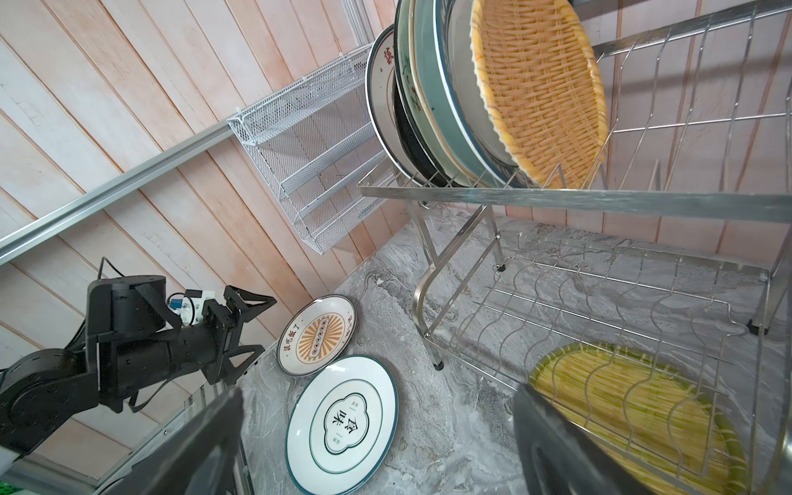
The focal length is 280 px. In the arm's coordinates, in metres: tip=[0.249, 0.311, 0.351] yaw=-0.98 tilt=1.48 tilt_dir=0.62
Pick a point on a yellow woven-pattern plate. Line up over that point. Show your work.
Yellow woven-pattern plate: pixel (581, 375)
Where the gripper would land: below the picture
Error right in the picture: about 0.153 m
Error up in the picture: about 0.160 m
Picture right, in the arm's axes = (cos(yaw), sin(yaw)) = (cos(-0.98), sin(-0.98)) = (0.557, -0.830)
Picture up, in the arm's axes = (-sin(yaw), cos(yaw)) = (0.830, 0.557)
Move = error right * picture right + error up * picture up = 0.153 * (0.557, -0.830) + 0.160 * (0.830, 0.557) = (0.218, -0.038) m
New position = tip + move = (0.249, 0.311) + (0.218, -0.038) = (0.467, 0.273) m
Length of the move = sqrt(0.218^2 + (-0.038)^2) = 0.221 m
Lined up to begin with (within 0.02 m)? 0.221 >= 0.02, so no
